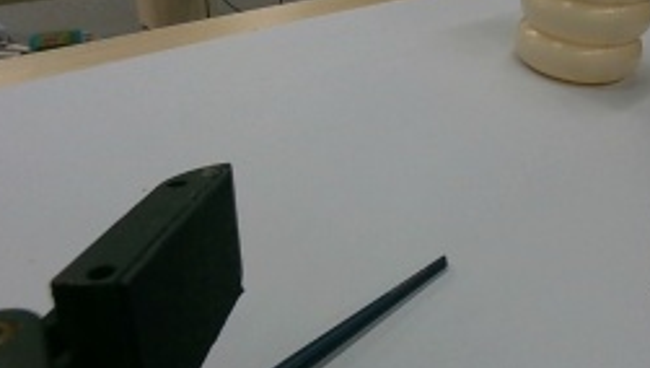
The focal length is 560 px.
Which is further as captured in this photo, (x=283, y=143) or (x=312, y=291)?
(x=283, y=143)

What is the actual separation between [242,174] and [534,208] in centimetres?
16.1

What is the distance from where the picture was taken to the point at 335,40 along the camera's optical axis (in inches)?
18.66

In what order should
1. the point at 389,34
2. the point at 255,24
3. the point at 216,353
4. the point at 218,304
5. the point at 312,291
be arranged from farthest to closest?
the point at 255,24 → the point at 389,34 → the point at 312,291 → the point at 216,353 → the point at 218,304

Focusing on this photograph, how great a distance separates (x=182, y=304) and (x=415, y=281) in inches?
7.11

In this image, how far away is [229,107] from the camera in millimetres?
378

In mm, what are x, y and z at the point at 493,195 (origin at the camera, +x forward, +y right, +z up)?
(303, 93, -7)

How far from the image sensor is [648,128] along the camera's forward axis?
14.41 inches

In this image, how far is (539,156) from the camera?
0.335 metres

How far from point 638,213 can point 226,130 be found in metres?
0.245

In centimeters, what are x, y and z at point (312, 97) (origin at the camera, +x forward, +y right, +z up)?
(39.2, -0.8, 6.0)

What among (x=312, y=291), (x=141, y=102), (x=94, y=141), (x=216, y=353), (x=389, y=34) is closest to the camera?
(x=216, y=353)

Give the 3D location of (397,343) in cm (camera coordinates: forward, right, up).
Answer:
(22.7, 3.0, -6.4)

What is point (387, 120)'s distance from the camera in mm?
367

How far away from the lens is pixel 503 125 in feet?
1.199

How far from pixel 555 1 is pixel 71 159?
1.097 ft

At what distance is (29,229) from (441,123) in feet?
0.775

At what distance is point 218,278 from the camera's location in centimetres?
9.1

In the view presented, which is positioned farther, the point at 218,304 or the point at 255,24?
the point at 255,24

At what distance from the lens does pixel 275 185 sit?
1.020 feet

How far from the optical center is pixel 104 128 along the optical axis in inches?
13.99

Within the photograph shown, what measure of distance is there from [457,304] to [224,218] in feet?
0.567

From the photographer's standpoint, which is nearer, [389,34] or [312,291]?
[312,291]
